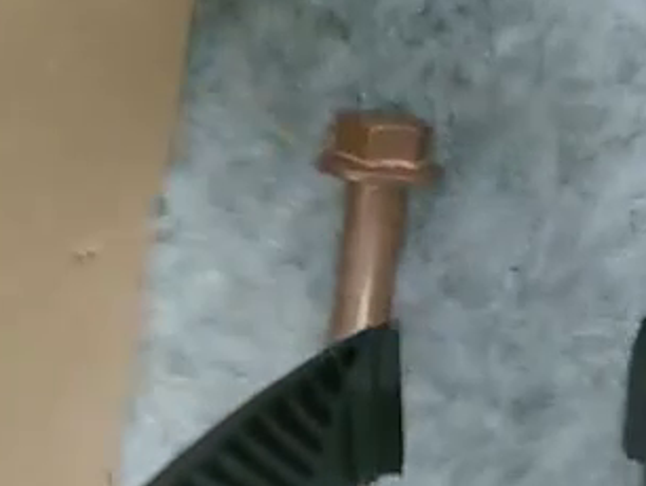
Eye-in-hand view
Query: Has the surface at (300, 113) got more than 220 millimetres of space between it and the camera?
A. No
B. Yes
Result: A.
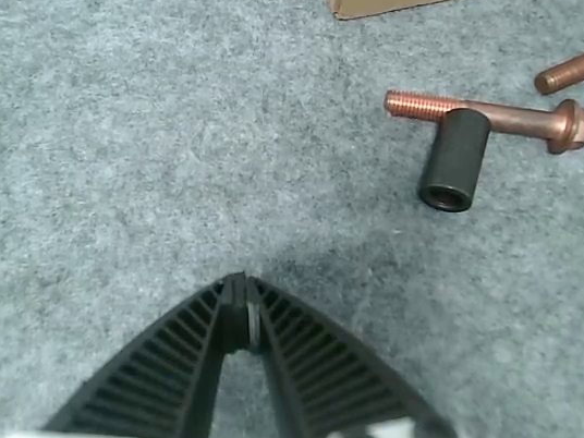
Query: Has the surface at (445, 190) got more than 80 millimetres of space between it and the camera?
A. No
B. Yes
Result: B.
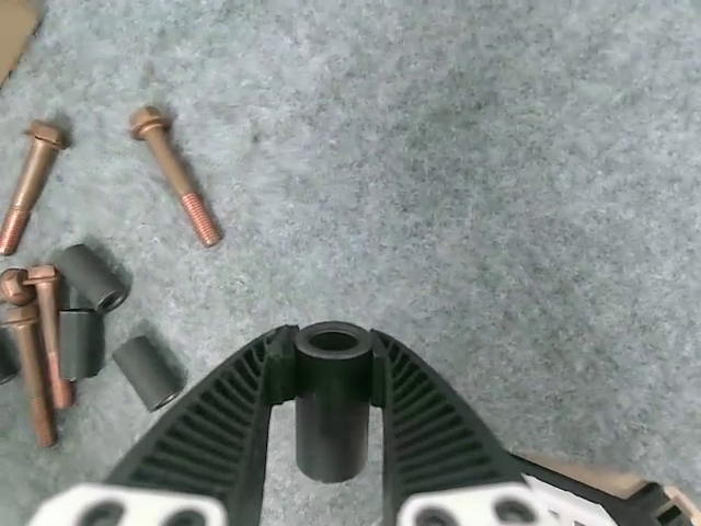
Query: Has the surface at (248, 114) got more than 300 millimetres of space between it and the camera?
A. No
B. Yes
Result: A.
